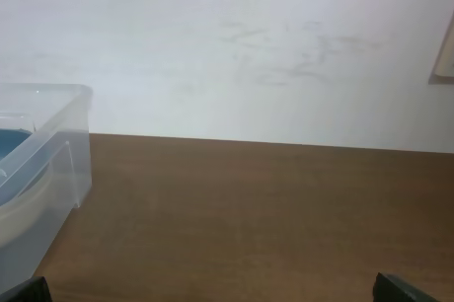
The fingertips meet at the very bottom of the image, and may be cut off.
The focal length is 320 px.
the container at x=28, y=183 left or right of hand ... left
fingertip approach offset of the container ... 18.1cm
